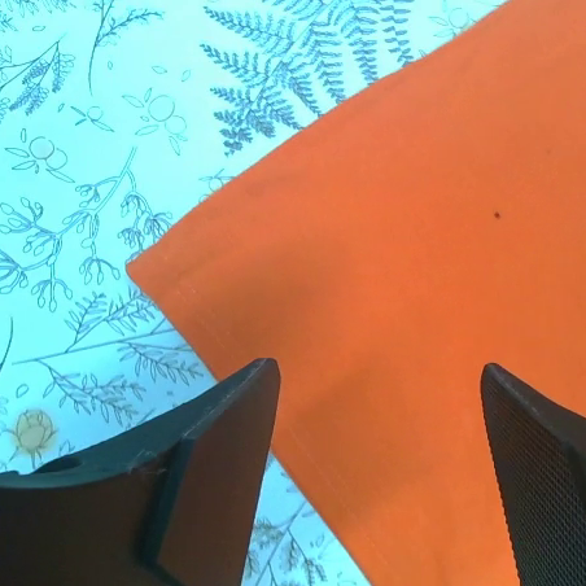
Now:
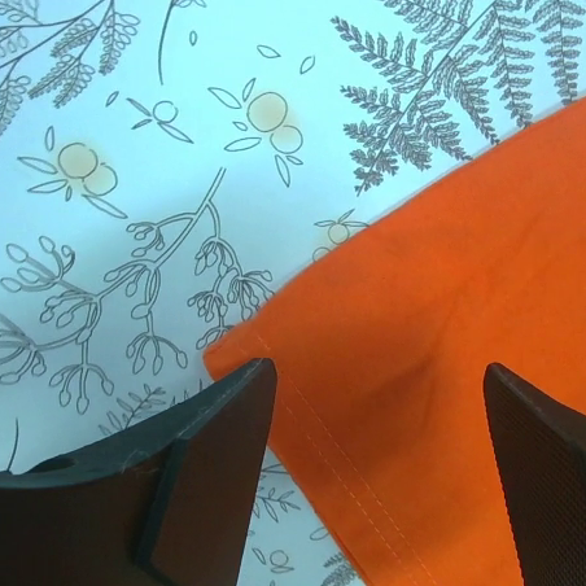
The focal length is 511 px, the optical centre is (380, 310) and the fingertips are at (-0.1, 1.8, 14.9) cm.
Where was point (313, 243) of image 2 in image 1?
[198, 192]
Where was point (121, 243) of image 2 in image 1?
[72, 198]
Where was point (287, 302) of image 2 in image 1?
[183, 231]
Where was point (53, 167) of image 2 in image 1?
[27, 153]
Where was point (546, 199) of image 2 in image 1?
[361, 151]
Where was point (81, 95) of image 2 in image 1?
[41, 106]
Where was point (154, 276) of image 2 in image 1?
[95, 219]
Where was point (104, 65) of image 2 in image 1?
[54, 87]
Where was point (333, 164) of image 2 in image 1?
[208, 139]
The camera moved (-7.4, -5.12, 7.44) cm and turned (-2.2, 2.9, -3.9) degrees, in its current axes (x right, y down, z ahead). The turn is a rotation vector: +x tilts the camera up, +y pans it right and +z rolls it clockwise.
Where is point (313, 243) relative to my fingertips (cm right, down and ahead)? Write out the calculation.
In image 1: (198, 192)
Lens distortion: small
Corrected for the turn = (198, 192) rotated by (2.2, -2.9, 3.9) degrees = (176, 155)
Parallax in x = 176 - 313 = -137 px
Pixels from centre = 176 - 380 = -204 px
Depth = (focal length × move right - pixels from centre × move ahead) / parallax = (511 × (-7.4) - (-204) × 7.44) / (-137) = (-3781.4 - (-1517.76)) / (-137) = -2263.64 / (-137) = 16.5 cm
Right of the camera = (x - centre x) × depth / focal length = (313 - 380) × 16.5 / 511 = -2.2 cm
Down from the camera = (y - centre y) × depth / focal length = (243 - 310) × 16.5 / 511 = -2.2 cm
From the fingertips = (right, down, depth) - fingertips = (-2.2, -2.2, 16.5) - (-0.1, 1.8, 14.9) = (-2.1, -4.0, 1.6) cm
Between the fingers? no
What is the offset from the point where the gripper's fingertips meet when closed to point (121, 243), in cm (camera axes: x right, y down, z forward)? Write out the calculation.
In image 1: (72, 198)
Lens distortion: small
Corrected for the turn = (72, 198) rotated by (2.2, -2.9, 3.9) degrees = (42, 151)
Parallax in y = 151 - 243 = -92 px
Pixels from centre = 151 - 310 = -159 px
Depth = (focal length × move down - pixels from centre × move ahead) / parallax = (511 × (-5.12) - (-159) × 7.44) / (-92) = (-2616.32 - (-1182.96)) / (-92) = -1433.36 / (-92) = 15.6 cm
Right of the camera = (x - centre x) × depth / focal length = (121 - 380) × 15.6 / 511 = -7.9 cm
Down from the camera = (y - centre y) × depth / focal length = (243 - 310) × 15.6 / 511 = -2.0 cm
From the fingertips = (right, down, depth) - fingertips = (-7.9, -2.0, 15.6) - (-0.1, 1.8, 14.9) = (-7.8, -3.8, 0.7) cm
Between the fingers? no
